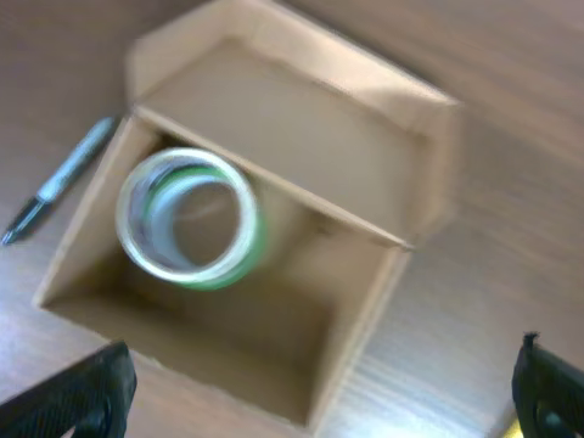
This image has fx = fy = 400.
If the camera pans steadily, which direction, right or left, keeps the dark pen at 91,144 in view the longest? left
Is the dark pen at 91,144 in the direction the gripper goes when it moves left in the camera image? yes
